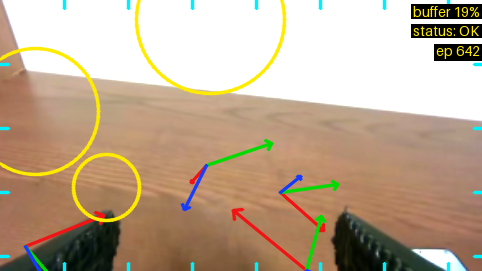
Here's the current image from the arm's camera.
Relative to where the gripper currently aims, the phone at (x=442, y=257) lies 9.1 inches right and 6.7 inches down.
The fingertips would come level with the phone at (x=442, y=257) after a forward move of 4.7 inches.
